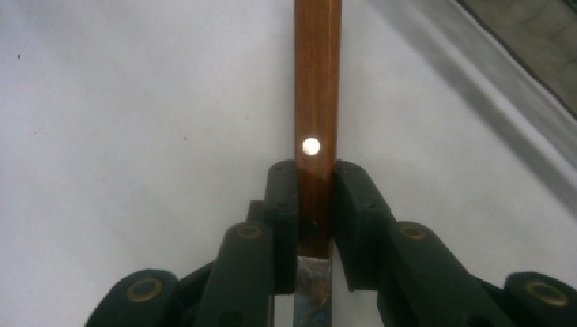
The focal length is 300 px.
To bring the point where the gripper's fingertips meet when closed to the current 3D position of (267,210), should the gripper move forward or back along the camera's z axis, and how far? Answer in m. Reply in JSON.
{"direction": "back", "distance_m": 0.041}

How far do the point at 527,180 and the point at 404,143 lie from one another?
47 millimetres

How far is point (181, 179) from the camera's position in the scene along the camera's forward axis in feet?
0.403

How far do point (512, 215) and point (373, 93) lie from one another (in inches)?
2.76

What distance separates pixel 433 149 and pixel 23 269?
17.9 cm

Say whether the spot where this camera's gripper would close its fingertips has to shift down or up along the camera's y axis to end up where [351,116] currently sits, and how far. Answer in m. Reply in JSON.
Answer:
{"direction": "up", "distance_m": 0.025}

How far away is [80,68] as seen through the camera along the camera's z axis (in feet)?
0.418

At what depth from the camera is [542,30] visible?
94 millimetres

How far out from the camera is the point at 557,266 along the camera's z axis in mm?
110

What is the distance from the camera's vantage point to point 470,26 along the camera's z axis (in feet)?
0.373

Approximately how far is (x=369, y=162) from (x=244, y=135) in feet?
0.168

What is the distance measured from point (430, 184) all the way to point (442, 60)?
0.048 m

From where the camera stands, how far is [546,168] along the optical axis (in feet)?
0.363

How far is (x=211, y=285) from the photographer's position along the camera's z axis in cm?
5.2

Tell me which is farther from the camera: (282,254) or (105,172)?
(105,172)

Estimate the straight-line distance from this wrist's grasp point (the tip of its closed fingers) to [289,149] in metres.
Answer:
0.016

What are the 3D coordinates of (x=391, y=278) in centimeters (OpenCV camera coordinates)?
(2.2, 2.5, 6.3)

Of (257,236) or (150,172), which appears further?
(150,172)

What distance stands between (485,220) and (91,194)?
16.0 centimetres

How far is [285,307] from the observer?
111mm

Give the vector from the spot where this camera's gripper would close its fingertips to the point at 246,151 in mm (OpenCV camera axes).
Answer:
(-26, -11, 8)

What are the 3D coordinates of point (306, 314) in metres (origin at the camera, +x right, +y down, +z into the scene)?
(0.006, 0.045, 0.088)

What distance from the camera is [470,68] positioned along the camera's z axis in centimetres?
11.4

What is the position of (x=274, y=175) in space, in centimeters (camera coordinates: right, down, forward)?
(-0.4, 0.3, 8.7)

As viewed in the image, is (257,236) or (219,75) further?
(219,75)
